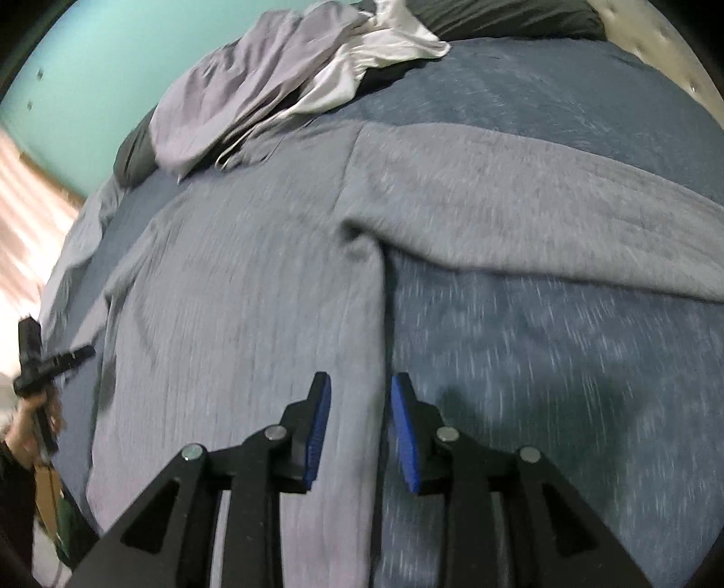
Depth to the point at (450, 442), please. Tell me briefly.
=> 7.5 cm or so.
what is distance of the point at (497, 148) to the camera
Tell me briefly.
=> 20.3 cm.
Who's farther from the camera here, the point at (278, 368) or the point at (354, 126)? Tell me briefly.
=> That's the point at (354, 126).
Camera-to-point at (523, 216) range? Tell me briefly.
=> I'd estimate 16.7 cm.
